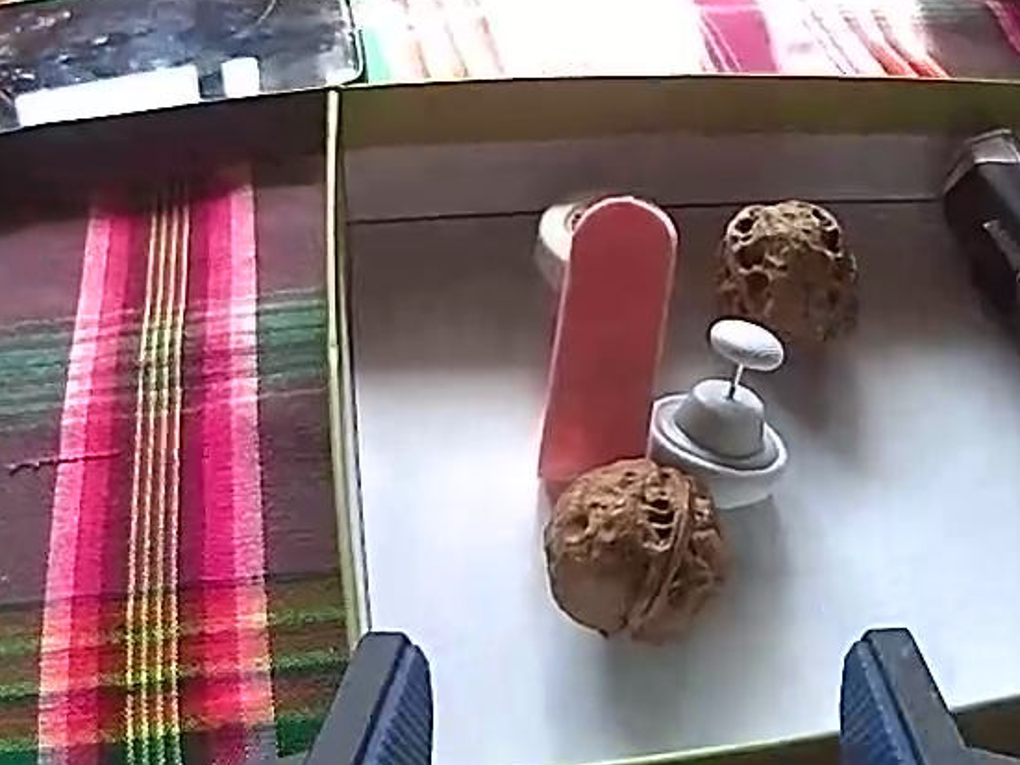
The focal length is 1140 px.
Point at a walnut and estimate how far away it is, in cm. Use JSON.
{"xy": [635, 539], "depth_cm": 16.3}
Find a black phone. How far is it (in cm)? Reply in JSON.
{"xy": [184, 71], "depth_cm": 25.9}
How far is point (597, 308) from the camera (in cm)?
18.7
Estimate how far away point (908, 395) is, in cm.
22.6
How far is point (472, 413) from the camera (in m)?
0.208
